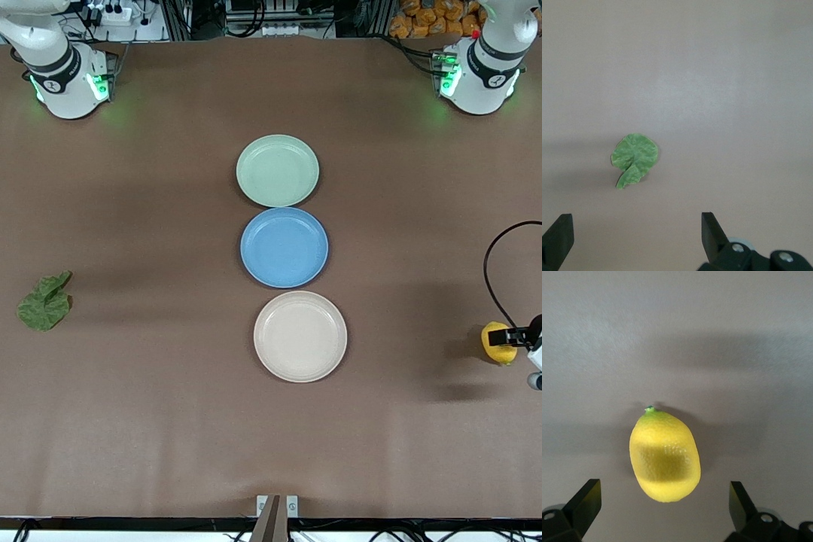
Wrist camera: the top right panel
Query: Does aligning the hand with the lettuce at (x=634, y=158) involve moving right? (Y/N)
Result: N.
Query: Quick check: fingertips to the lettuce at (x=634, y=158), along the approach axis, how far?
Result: Approximately 37.7cm.
